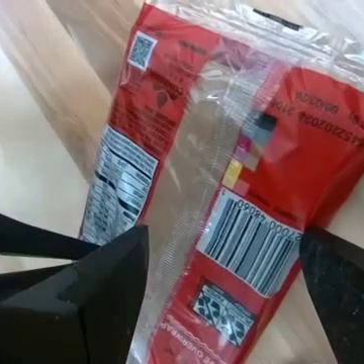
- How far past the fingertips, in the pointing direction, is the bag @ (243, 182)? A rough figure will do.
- It's 0.01 m.
